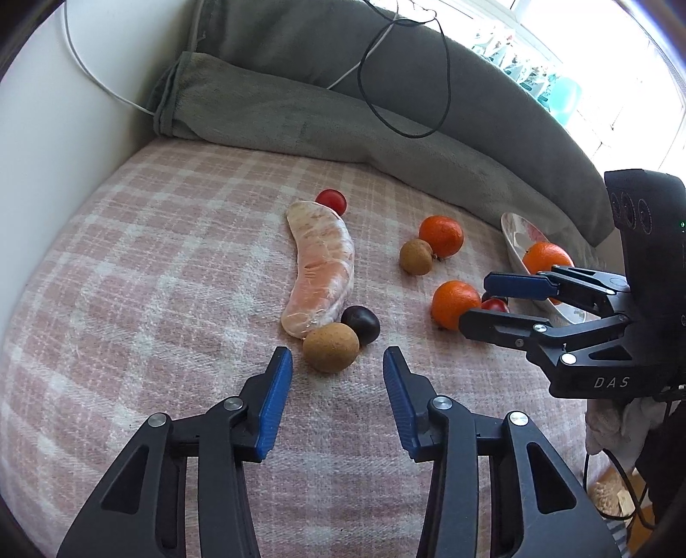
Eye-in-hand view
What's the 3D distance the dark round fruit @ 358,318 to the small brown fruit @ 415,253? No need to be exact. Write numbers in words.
seven centimetres
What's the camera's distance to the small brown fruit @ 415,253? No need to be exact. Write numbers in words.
nineteen centimetres
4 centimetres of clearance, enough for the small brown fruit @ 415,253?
yes
